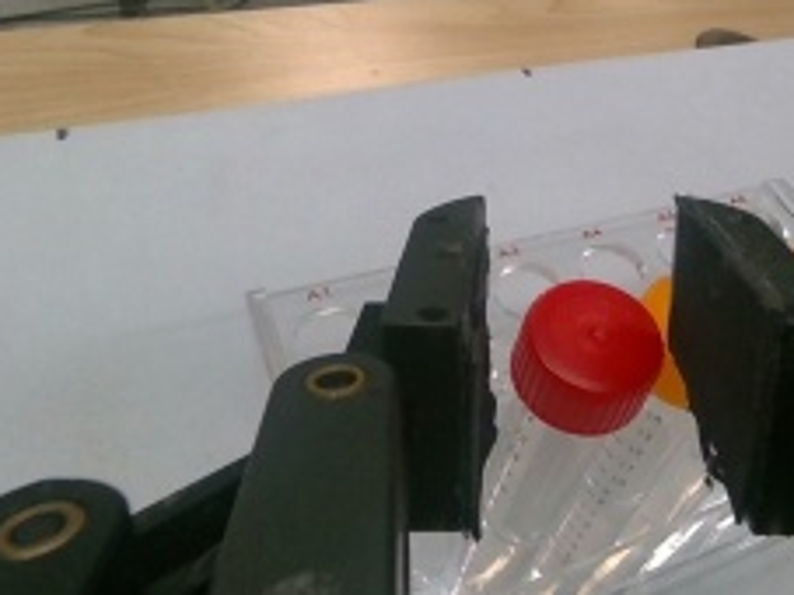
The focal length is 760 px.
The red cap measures 17 millimetres across.
